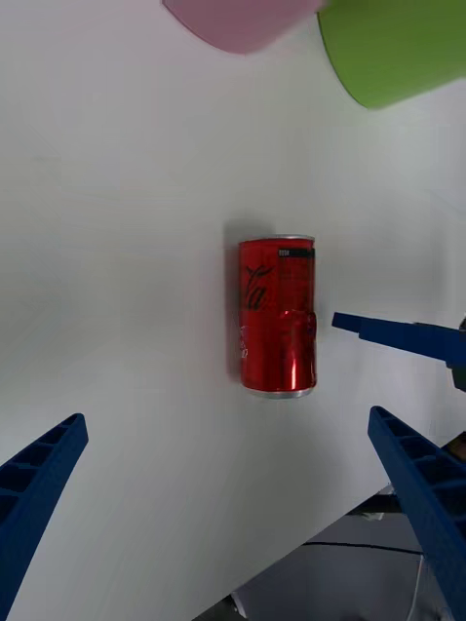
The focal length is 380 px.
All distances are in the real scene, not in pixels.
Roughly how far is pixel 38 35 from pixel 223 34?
0.116m

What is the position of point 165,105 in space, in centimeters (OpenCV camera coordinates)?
(-4.3, -12.9, 24.1)

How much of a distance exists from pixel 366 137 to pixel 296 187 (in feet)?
0.412

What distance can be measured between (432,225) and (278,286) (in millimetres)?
343

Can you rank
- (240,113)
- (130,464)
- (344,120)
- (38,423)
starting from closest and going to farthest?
(38,423) → (130,464) → (240,113) → (344,120)

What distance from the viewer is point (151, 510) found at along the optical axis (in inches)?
9.40

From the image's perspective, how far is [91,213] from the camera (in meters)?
0.213

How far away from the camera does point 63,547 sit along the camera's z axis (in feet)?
0.674

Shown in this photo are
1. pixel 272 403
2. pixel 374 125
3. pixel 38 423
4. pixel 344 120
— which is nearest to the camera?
pixel 38 423

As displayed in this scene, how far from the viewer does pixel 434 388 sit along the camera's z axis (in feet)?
1.654

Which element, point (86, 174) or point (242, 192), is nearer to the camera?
point (86, 174)

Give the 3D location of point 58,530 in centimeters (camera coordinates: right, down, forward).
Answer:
(-9.4, 11.9, 20.4)

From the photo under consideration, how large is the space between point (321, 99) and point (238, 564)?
0.389 metres

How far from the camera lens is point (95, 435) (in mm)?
217

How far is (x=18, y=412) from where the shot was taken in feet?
0.628

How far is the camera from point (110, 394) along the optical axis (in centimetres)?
22.2

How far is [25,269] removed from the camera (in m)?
0.193

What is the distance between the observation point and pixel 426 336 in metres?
0.196

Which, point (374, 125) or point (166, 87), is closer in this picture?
point (166, 87)

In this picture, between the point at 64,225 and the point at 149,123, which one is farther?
the point at 149,123

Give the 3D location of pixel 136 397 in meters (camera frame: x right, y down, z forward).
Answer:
(-0.059, 0.053, 0.233)

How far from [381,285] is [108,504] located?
0.332 metres

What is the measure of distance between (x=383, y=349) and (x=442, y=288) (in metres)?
0.164
